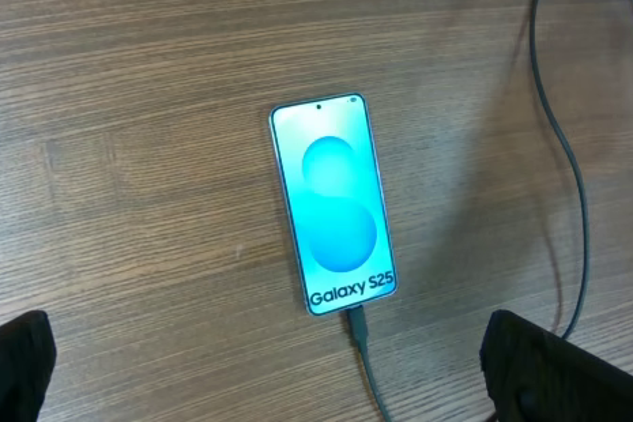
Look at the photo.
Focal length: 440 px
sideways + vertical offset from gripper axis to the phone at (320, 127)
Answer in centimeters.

right by 3 cm; down by 3 cm

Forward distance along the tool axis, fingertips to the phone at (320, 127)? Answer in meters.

0.21 m

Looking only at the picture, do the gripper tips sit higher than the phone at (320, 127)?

no

